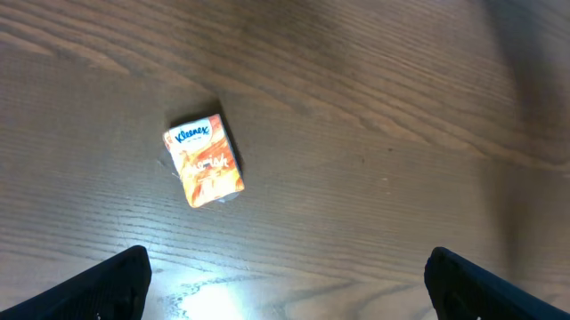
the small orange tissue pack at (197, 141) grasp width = 5.1 cm.
